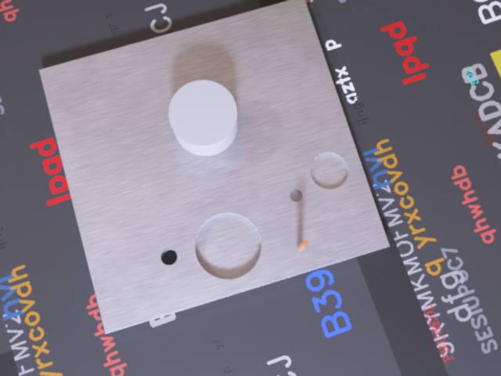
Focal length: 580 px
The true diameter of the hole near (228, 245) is 47 mm.
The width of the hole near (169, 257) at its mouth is 11 mm.
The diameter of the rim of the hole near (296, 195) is 9 mm.
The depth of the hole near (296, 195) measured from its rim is 7 mm.
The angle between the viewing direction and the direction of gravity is 10 deg.
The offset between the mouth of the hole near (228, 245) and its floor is 7 mm.
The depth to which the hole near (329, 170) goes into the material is 3 mm.
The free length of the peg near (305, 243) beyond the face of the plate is 37 mm.
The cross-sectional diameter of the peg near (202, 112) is 47 mm.
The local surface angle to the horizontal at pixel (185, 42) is 0 deg.
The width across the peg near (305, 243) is 4 mm.
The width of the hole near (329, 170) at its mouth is 27 mm.
